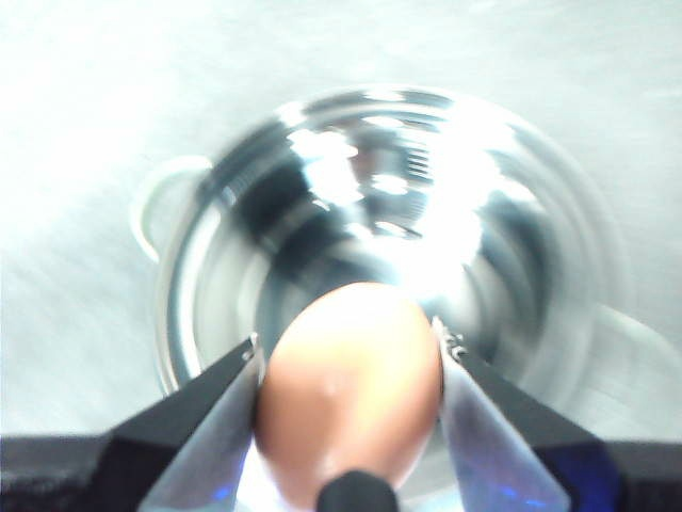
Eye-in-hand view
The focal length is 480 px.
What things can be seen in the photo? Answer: A shiny metal pot, a brown egg-like object, gripper fingers and a pale surface.
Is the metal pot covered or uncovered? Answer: The metal pot is uncovered, with its inside showing.
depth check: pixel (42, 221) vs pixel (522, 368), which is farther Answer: pixel (42, 221)
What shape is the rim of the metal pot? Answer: Round, like a circle.
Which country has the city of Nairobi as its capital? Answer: Nairobi is the capital of Kenya.
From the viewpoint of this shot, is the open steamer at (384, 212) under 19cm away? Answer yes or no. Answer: no
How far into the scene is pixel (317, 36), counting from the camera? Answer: 47.9cm
